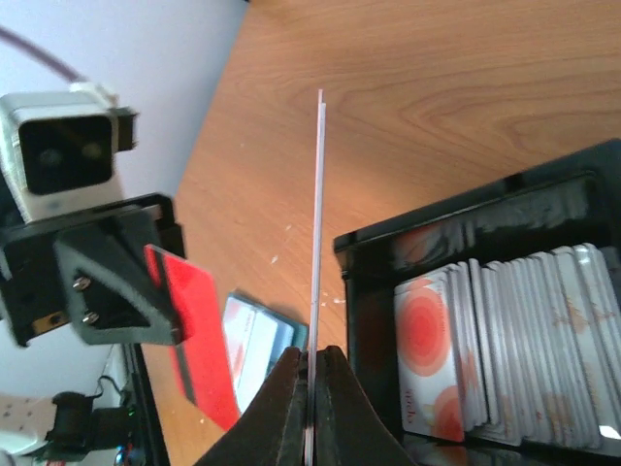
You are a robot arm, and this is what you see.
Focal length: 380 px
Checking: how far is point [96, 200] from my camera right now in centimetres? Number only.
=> 21.2
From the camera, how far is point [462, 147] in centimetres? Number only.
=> 26.3
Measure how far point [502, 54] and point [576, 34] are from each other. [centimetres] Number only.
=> 4.4
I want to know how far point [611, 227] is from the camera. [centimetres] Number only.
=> 12.3
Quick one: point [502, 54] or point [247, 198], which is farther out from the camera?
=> point [247, 198]
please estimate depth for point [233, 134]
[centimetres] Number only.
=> 60.1
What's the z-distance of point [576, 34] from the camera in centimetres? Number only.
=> 22.0
